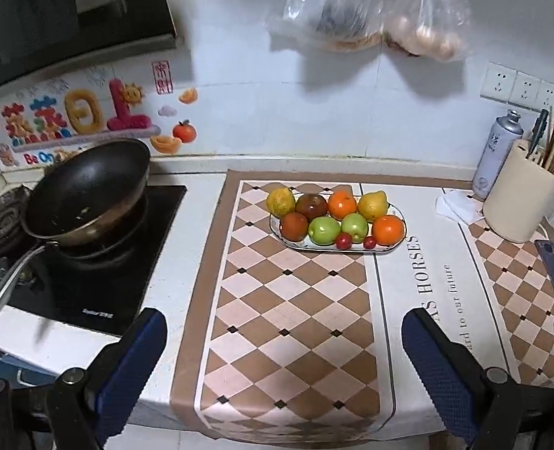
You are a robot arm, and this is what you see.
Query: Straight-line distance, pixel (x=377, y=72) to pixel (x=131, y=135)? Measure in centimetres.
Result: About 61.8 centimetres.
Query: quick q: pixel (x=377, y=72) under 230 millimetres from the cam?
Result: No
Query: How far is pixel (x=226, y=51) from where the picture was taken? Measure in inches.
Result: Maybe 22.2 inches.
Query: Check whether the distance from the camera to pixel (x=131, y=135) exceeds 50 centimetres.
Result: Yes
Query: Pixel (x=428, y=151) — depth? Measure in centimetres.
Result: I'd say 70.8 centimetres.
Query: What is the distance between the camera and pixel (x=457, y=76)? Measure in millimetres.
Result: About 551 millimetres.
